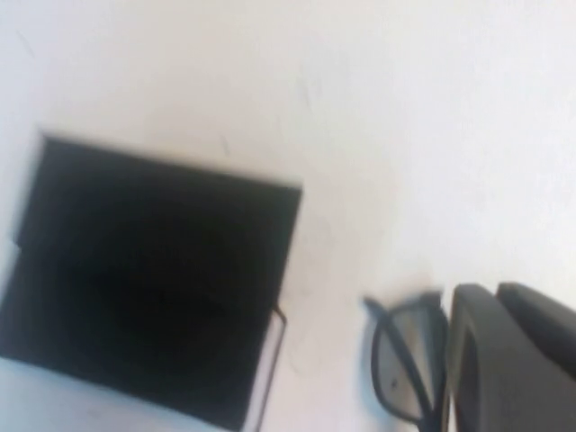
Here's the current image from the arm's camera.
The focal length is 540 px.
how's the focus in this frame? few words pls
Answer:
soft and blurry
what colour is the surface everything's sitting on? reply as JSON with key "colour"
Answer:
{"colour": "white"}
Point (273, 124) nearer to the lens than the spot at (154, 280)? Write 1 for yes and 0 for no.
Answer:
0
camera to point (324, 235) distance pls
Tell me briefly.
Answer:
Depth: 13.4 inches.
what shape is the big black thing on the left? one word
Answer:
rectangular
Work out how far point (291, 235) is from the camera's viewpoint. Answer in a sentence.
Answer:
It's roughly 11.9 inches from the lens.
